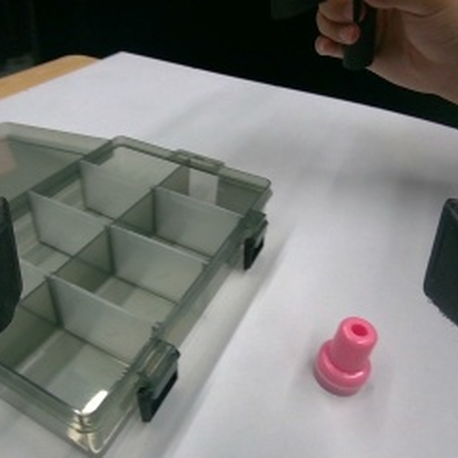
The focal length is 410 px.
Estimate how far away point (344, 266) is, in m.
0.28
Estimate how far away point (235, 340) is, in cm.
22.9
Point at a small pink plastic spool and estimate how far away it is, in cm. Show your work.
Location: (342, 367)
Edges: (330, 391), (365, 321)
Size in pixels = √((365 - 330)² + (391 - 321)²) = 78 px
Actual size ≈ 4.0 cm
Depth = focal length × actual size / size in pixels = 410 × 4.0 / 78 = 21.0 cm
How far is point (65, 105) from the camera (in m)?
0.48
